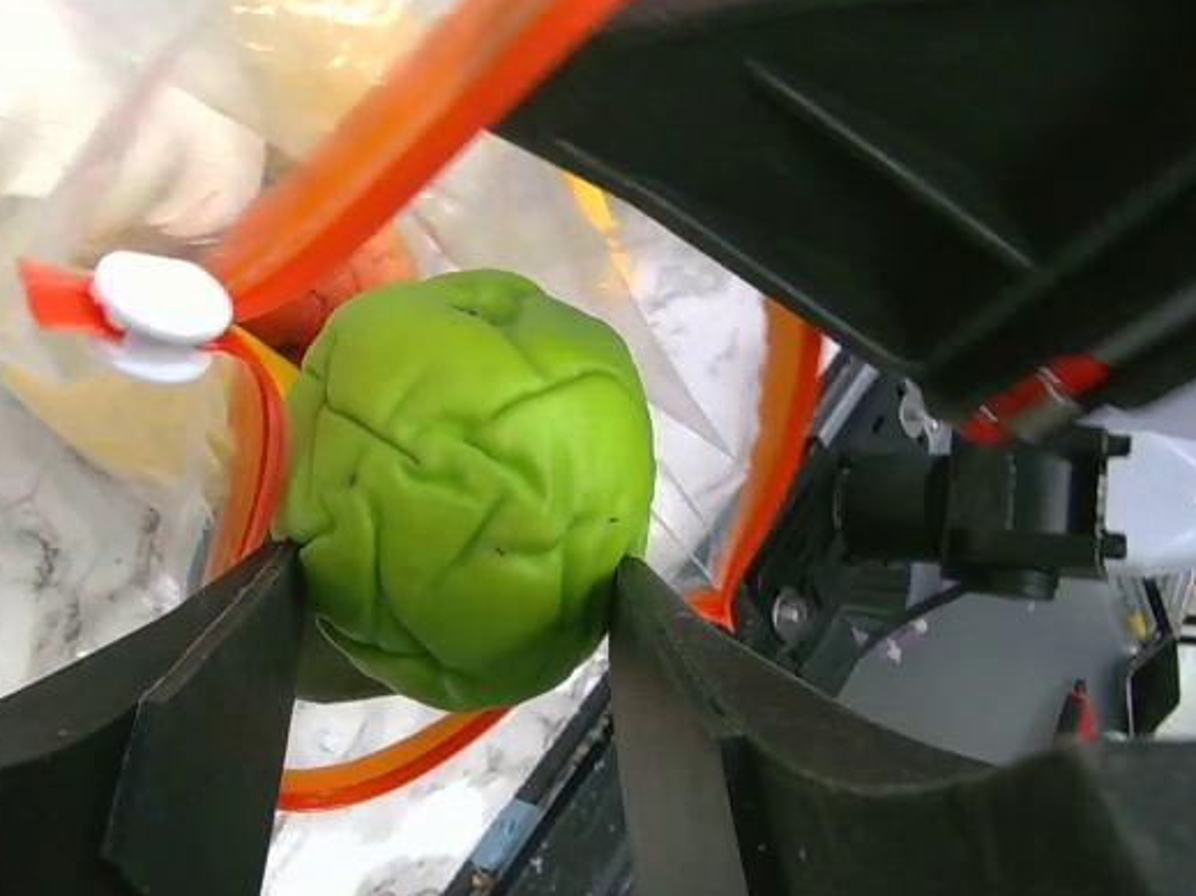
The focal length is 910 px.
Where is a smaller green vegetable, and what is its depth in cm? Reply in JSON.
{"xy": [473, 468], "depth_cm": 12.5}
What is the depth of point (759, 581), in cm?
48.8
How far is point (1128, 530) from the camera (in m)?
0.40
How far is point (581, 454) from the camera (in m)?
0.13
